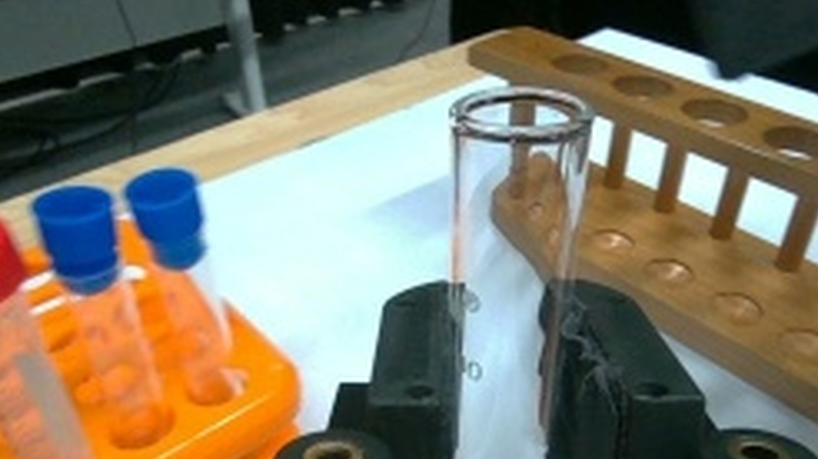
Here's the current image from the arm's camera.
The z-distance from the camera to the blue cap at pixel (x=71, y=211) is 14.8 cm.
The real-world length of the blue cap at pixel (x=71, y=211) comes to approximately 2.2 cm.
